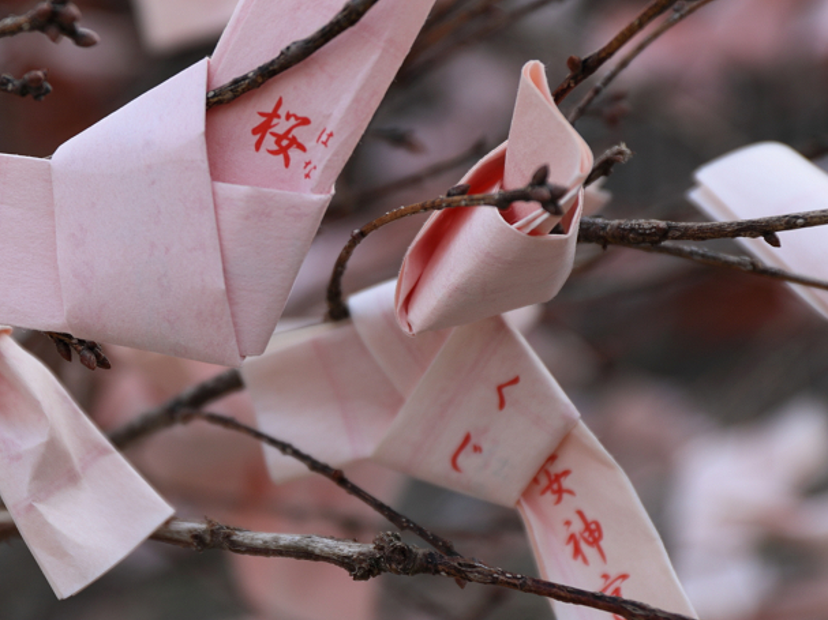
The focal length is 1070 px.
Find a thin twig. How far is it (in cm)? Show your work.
Pixel: (329, 476)
Edges: (184, 413), (457, 552)
Size in pixels = sqrt((457 - 184)^2 + (552 - 413)^2) = 306 px
Real size: about 4.9 cm
Distance = focal length * real size / size in pixels = 1070 * 4.9 / 306 = 17.1 cm
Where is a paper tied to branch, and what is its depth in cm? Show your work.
Pixel: (464, 438)
Edges: (284, 335), (689, 605)
Size in pixels = sqrt((689 - 284)^2 + (605 - 335)^2) = 487 px
Real size: about 8.1 cm
Distance = focal length * real size / size in pixels = 1070 * 8.1 / 487 = 17.8 cm
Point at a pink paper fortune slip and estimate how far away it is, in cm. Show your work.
Pixel: (497, 239)
Edges: (434, 329), (562, 116)
Size in pixels = sqrt((562 - 434)^2 + (329 - 116)^2) = 249 px
Real size: about 3.4 cm
Distance = focal length * real size / size in pixels = 1070 * 3.4 / 249 = 14.6 cm
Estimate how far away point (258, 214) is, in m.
0.15
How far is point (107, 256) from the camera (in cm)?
15.1
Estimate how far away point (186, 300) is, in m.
0.15
